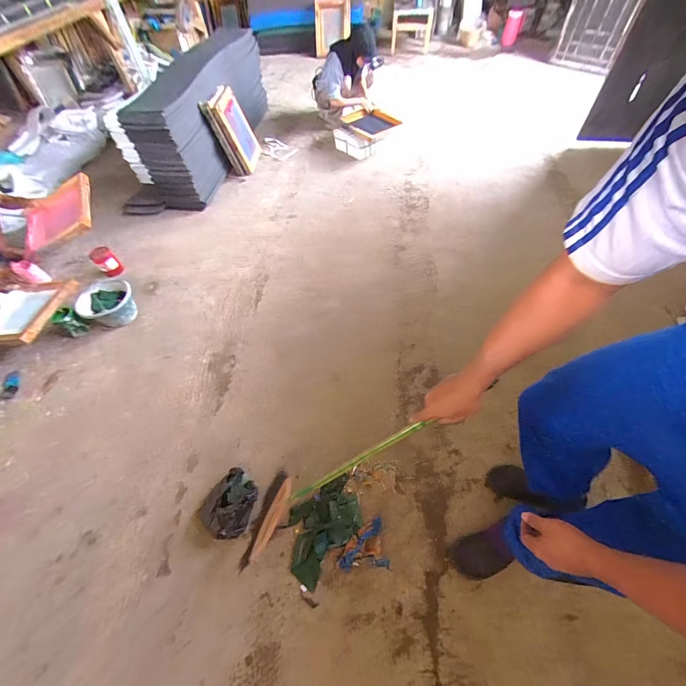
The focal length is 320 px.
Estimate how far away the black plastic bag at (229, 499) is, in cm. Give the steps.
Opposite edges: (253, 480), (206, 530)
Physical size: about 24.2 cm
Size in the image = sqrt((253 - 206)^2 + (530 - 480)^2) = 69 px
Depth = focal length * physical size / size in the image = 320 * 24.2 / 69 = 112.2 cm
